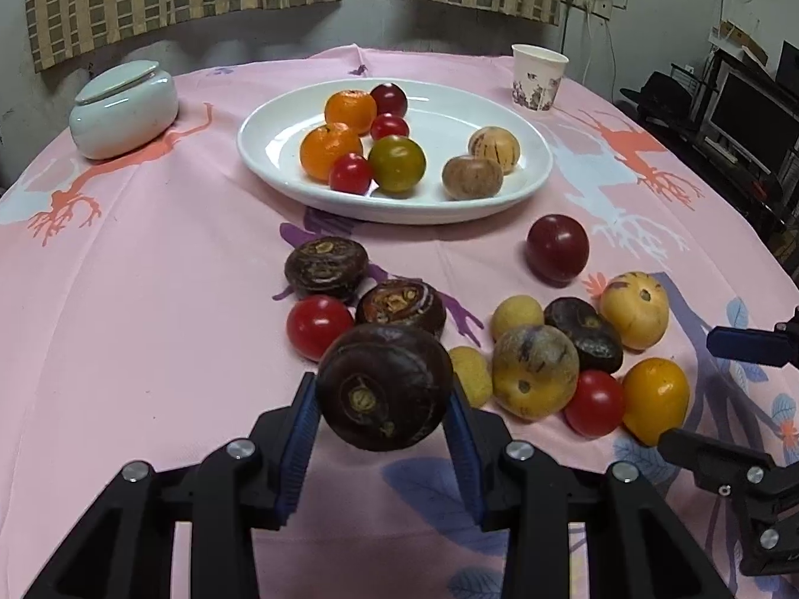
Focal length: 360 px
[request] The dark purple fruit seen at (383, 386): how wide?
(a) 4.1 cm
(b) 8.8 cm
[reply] a
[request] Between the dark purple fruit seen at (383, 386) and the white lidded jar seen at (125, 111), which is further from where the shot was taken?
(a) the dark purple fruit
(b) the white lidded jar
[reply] b
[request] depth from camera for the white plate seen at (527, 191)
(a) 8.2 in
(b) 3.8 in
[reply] a
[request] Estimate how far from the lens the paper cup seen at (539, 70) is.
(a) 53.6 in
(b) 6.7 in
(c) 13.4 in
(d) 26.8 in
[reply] c
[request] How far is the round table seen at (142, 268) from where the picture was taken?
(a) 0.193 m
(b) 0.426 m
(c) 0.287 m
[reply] a
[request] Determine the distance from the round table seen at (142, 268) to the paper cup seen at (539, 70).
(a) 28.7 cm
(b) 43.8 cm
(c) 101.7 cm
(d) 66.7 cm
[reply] b
